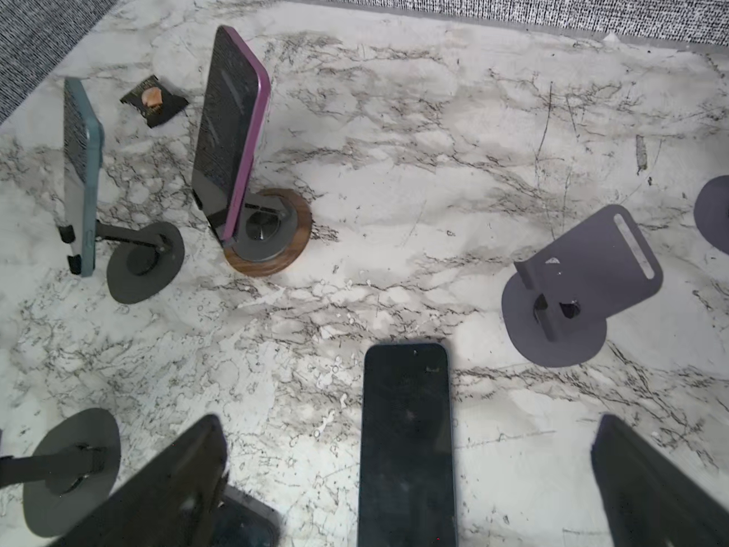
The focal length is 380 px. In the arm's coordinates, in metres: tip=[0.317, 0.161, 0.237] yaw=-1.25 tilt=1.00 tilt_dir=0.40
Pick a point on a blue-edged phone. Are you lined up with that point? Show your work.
Blue-edged phone: at (82, 122)
Spot straight below the gripper: (449, 455)
Offset right in the picture ≈ -0.243 m
Offset up in the picture ≈ 0.184 m
Picture right, in the arm's axes = (cos(yaw), sin(yaw)) = (cos(-1.25), sin(-1.25)) = (0.315, -0.949)
Picture up, in the arm's axes = (-sin(yaw), cos(yaw)) = (0.949, 0.315)
Move = offset right · picture right + offset up · picture up = -0.243 · (0.315, -0.949) + 0.184 · (0.949, 0.315) = (0.098, 0.289) m
New position = tip + move = (0.317, 0.161) + (0.098, 0.289) = (0.415, 0.450) m
Distance to move = √(0.098² + 0.289²) = 0.305 m
Lined up (within 0.02 m)? 0.305 ≥ 0.02, so no
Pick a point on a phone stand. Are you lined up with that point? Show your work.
Phone stand: at (585, 276)
Spot straight below the gripper: (449, 455)
Offset right in the picture ≈ 0.098 m
Offset up in the picture ≈ 0.098 m
Picture right, in the arm's axes = (cos(yaw), sin(yaw)) = (cos(-1.25), sin(-1.25)) = (0.315, -0.949)
Picture up, in the arm's axes = (-sin(yaw), cos(yaw)) = (0.949, 0.315)
Move = offset right · picture right + offset up · picture up = 0.098 · (0.315, -0.949) + 0.098 · (0.949, 0.315) = (0.124, -0.062) m
New position = tip + move = (0.317, 0.161) + (0.124, -0.062) = (0.441, 0.099) m
Distance to move = √(0.124² + (-0.062)²) = 0.139 m
Lined up (within 0.02 m)? 0.139 ≥ 0.02, so no
